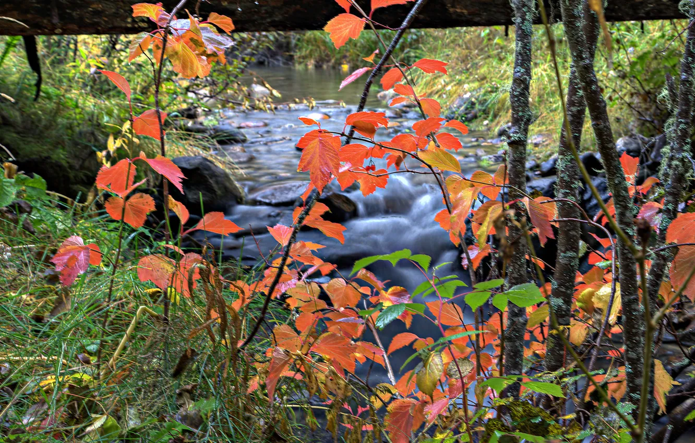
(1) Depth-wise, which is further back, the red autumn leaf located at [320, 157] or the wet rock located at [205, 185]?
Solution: Depth comparison of the red autumn leaf located at [320, 157] and the wet rock located at [205, 185]: the farther is the wet rock.
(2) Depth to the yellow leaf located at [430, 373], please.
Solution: From where the picture was taken, the yellow leaf located at [430, 373] is about 3.0 feet away.
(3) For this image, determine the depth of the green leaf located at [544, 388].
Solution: The green leaf located at [544, 388] lies at roughly 2.7 feet from the camera.
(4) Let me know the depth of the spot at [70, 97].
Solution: The camera is separated from the spot at [70, 97] by 9.1 feet.
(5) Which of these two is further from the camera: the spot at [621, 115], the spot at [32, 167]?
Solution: Seen from the camera, of the spot at [621, 115] and the spot at [32, 167] the further one is the spot at [621, 115].
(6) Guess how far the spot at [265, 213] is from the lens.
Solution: The spot at [265, 213] appears at a camera distance of 10.2 feet.
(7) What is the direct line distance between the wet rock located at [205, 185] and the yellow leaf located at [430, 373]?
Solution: The direct distance between the wet rock located at [205, 185] and the yellow leaf located at [430, 373] works out to 7.5 feet.
